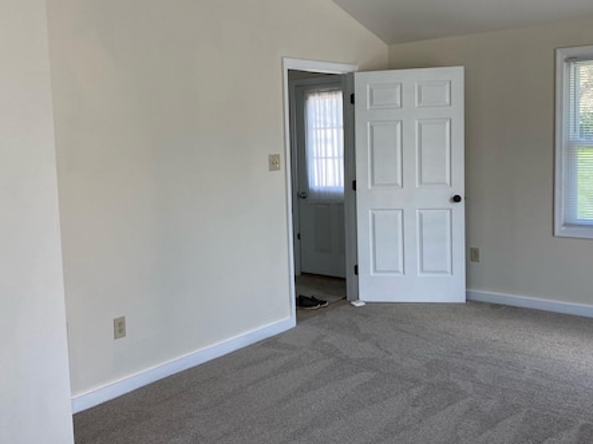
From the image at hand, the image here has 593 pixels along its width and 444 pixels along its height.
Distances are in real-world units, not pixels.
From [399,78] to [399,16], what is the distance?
50 centimetres

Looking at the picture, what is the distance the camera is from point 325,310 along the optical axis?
4979 millimetres

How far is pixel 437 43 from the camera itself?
5.12 metres

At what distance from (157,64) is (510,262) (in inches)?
130

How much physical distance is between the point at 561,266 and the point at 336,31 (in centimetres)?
260

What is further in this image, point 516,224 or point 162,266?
point 516,224

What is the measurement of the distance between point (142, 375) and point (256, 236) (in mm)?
1266

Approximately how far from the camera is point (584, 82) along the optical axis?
4530 millimetres

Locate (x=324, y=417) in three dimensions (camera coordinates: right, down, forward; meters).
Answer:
(0.14, 1.01, 3.09)

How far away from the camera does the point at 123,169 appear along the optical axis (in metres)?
3.29

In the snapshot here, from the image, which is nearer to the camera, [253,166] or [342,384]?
[342,384]

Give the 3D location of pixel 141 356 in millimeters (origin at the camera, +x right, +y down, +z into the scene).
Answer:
(-931, 803, 3501)

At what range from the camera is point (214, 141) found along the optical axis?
3840 millimetres

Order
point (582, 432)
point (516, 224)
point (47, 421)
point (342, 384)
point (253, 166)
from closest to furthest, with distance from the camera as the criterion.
point (47, 421)
point (582, 432)
point (342, 384)
point (253, 166)
point (516, 224)

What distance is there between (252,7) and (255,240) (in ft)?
5.38

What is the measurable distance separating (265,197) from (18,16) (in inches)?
97.9

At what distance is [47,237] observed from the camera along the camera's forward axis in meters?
2.11

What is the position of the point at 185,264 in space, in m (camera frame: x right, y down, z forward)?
(-0.71, 0.27, 3.73)

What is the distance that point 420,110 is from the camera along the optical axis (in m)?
4.91

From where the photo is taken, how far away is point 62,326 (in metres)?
2.19

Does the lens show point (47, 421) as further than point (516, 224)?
No

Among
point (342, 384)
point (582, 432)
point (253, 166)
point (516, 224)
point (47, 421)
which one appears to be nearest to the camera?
point (47, 421)

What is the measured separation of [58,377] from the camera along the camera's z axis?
7.18ft
